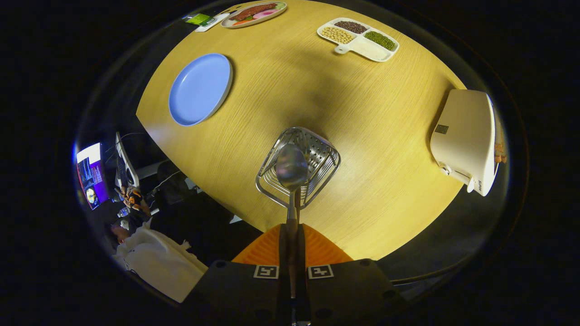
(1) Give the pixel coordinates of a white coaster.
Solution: I don't see any white coaster in this image.
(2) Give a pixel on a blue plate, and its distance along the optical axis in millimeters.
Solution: (x=200, y=88), 249 millimeters
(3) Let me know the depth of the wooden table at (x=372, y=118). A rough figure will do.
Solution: about 229 millimeters
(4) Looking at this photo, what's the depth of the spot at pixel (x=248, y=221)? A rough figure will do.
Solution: about 348 millimeters
